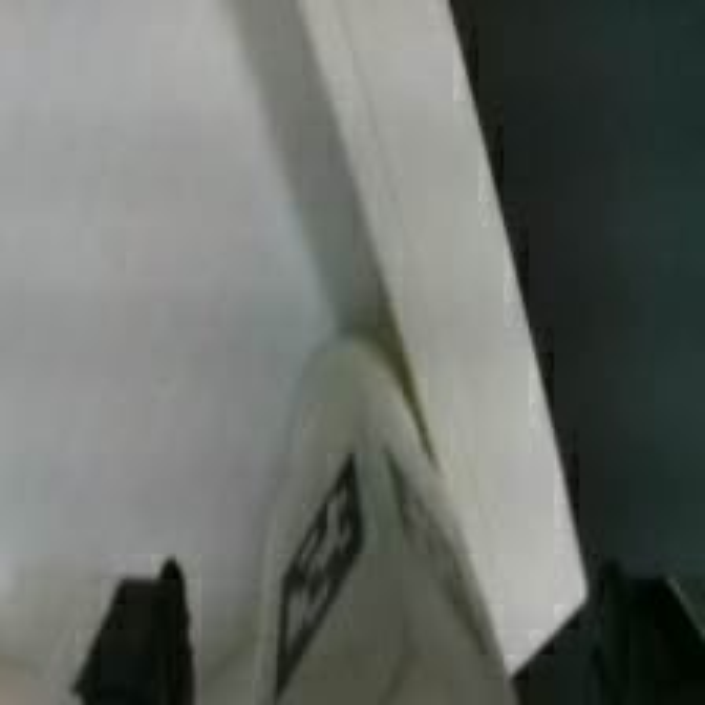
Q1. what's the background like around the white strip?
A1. plain whitish surface on one side, dark on the other

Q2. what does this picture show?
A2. a blurry close-up of a pale, rounded piece with black and white square-patterned markers on it, up against a long white strip.

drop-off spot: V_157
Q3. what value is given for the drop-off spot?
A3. the drop-off spot is V_157.

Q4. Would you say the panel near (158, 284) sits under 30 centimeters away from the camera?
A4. yes

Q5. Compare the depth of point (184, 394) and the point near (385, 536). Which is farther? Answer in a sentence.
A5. Between point (184, 394) and the point near (385, 536), the object deeper in the scene is point (184, 394).

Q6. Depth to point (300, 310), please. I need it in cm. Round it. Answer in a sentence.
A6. The depth of point (300, 310) is 14 centimeters.

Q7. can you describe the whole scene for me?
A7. a pale object with a rounded tip and black and white patterned markers sits at the bottom, touching the edge of a long white strip. there's a plain whitish surface on the left and a dark area on the right. black gripper parts poke in at the bottom corners, and the whole image is pretty blurry.

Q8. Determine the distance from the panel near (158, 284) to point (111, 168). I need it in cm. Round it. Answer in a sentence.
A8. From the panel near (158, 284) to point (111, 168) it is 2 centimeters.

